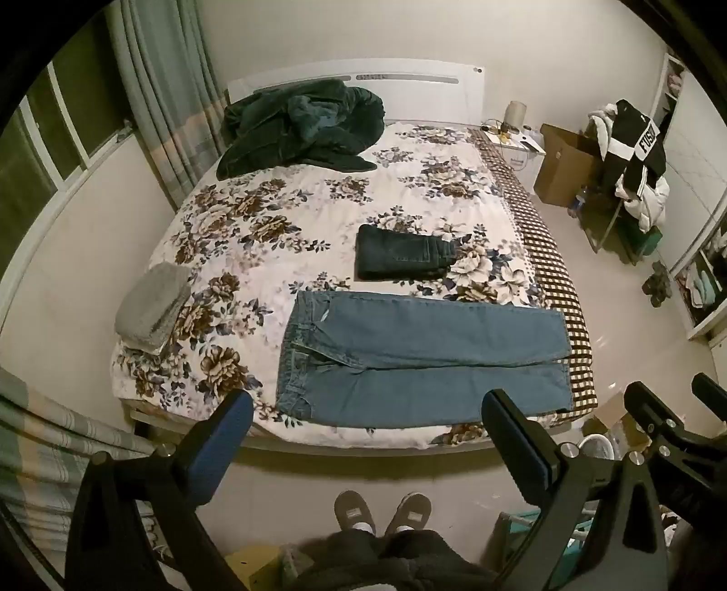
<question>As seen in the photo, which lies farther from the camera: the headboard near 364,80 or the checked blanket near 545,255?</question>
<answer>headboard</answer>
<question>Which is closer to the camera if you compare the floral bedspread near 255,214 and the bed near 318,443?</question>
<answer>bed</answer>
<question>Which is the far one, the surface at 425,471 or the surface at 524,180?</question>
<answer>surface at 524,180</answer>
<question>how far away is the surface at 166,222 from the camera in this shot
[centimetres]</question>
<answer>128.4</answer>
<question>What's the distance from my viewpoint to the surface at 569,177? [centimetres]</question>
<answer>149.3</answer>
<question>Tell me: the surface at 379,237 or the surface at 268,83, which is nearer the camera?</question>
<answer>surface at 379,237</answer>
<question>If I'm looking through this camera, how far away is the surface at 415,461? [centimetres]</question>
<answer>95.4</answer>
